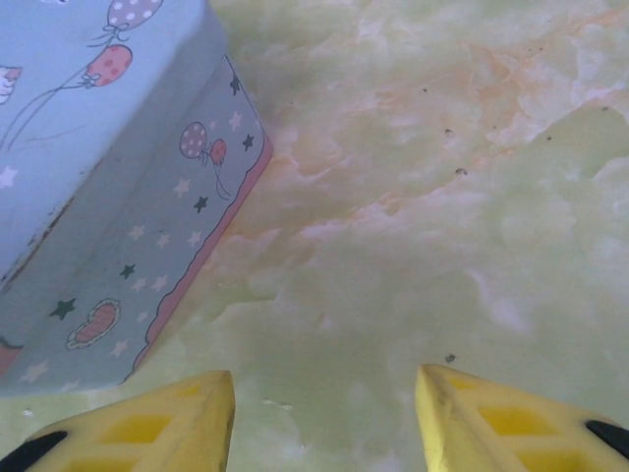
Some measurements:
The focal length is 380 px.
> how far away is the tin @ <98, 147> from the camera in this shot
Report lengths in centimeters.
9.1 centimeters or so.
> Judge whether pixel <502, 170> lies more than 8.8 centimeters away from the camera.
yes
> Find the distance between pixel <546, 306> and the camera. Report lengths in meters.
Roughly 0.133 meters.
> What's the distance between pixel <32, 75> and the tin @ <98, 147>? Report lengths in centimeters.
Roughly 3.4 centimeters in a straight line.
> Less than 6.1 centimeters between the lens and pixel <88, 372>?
no
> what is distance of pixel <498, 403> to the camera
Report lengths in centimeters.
Pixel <498, 403> sits about 7.1 centimeters away.
